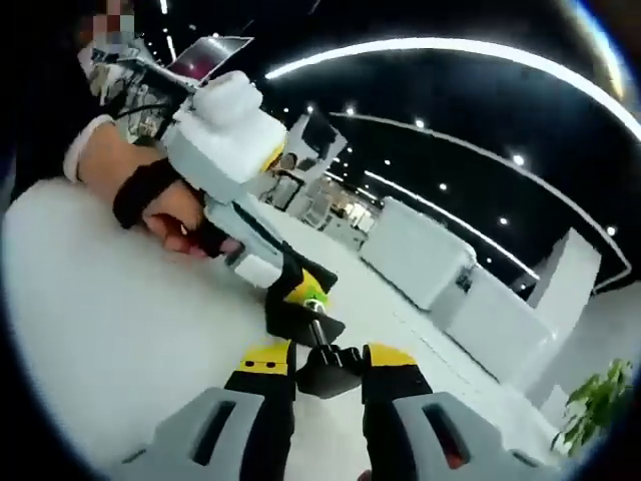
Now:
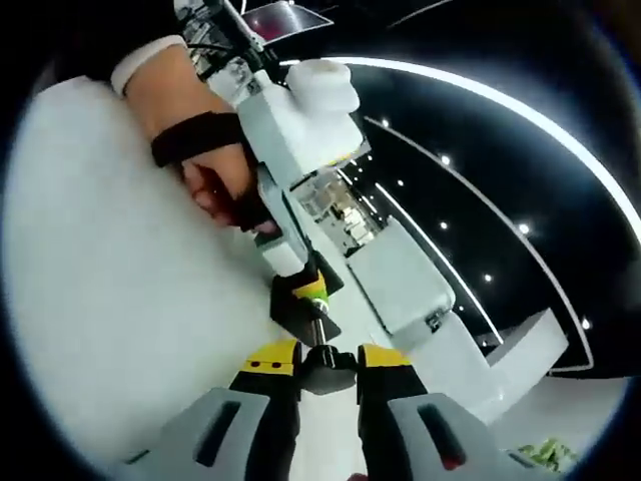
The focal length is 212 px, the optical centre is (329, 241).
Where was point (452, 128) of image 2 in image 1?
[416, 92]
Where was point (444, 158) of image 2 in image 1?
[422, 124]
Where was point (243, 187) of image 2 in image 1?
[198, 218]
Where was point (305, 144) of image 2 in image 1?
[234, 155]
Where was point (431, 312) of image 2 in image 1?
[458, 273]
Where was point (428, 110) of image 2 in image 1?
[387, 84]
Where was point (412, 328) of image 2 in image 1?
[443, 296]
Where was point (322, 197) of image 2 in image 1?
[320, 204]
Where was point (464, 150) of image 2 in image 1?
[439, 109]
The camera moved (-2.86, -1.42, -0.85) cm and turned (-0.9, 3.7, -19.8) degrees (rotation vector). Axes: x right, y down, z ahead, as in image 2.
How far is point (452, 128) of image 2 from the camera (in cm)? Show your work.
Same point in image 1: (416, 92)
Lens distortion: too large to triangulate
Depth by eye: about 239.4 cm
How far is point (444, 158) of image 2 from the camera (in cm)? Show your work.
Same point in image 1: (422, 124)
Lens distortion: too large to triangulate
Depth by eye: about 284.6 cm
